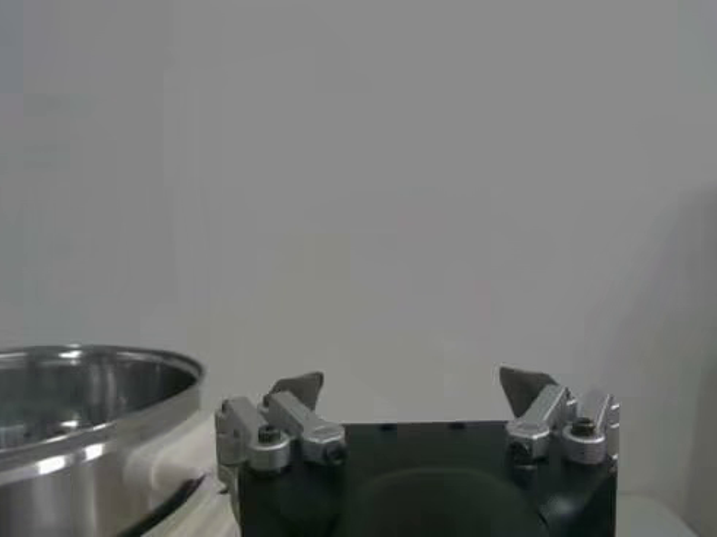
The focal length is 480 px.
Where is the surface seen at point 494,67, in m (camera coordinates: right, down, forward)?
(0.173, -0.255, 0.602)

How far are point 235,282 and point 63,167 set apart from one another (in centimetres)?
28.6

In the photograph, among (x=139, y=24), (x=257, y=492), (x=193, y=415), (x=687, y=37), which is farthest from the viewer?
(x=139, y=24)

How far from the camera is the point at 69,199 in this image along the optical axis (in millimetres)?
692

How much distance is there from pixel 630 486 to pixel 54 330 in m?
0.812

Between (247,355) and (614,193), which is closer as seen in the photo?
(614,193)

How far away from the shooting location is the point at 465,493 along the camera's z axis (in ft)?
0.419

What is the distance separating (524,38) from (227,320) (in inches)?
21.04

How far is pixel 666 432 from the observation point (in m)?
0.579

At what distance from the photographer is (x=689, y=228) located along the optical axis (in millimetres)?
578

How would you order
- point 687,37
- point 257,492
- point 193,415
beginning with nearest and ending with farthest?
1. point 257,492
2. point 193,415
3. point 687,37

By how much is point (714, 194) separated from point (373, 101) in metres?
0.453

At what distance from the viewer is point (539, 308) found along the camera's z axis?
1.969 ft

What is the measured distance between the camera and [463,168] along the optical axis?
0.609 meters

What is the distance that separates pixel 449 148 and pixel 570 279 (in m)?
0.229

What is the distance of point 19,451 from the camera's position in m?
0.248

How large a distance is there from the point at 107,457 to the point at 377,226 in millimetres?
417

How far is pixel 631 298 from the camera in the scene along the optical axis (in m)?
0.586

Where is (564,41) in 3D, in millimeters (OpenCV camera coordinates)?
(261, -288, 591)

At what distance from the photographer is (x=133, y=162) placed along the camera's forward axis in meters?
0.672

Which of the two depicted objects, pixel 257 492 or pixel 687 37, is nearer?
pixel 257 492

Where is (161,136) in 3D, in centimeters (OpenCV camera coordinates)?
(-26.0, -17.5, 66.3)
